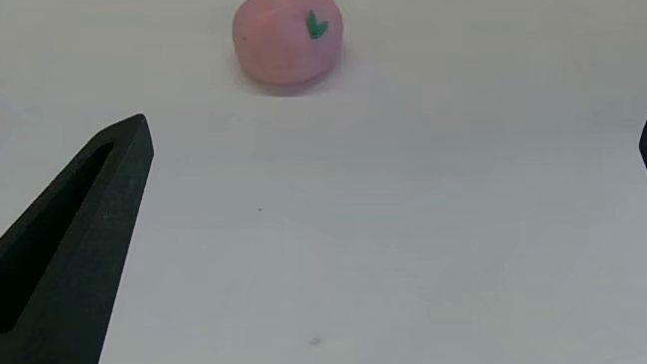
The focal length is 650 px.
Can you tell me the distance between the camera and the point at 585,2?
45.3 cm

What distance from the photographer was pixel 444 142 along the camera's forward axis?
34.6cm

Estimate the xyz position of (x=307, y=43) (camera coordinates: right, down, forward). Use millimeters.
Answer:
(-9, -73, 341)

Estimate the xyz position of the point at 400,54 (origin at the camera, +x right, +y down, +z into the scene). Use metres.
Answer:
(0.046, -0.077, 0.394)

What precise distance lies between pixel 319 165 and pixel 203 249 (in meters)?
0.075

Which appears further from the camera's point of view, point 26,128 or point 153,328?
point 26,128

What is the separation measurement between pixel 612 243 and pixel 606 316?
0.043m

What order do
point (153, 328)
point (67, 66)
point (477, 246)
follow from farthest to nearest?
point (67, 66) > point (477, 246) > point (153, 328)

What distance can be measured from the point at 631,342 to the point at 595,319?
0.055ft

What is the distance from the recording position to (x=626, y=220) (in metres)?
0.322

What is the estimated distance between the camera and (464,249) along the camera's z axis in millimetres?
300

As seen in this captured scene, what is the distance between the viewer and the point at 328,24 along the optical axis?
1.150 ft

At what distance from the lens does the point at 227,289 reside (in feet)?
0.895

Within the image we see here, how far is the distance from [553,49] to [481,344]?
0.223m

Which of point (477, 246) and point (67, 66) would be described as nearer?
point (477, 246)

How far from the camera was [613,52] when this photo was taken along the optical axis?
1.362 feet

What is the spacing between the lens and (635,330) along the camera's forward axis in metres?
0.280

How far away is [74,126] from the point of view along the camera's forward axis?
1.074 ft

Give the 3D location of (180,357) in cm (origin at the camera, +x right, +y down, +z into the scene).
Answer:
(-5.7, 6.9, 25.0)

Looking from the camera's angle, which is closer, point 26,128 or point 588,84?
point 26,128

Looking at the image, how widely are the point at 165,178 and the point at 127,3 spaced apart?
154 mm

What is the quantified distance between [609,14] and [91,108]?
347 millimetres

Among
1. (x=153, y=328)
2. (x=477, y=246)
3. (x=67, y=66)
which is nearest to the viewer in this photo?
(x=153, y=328)
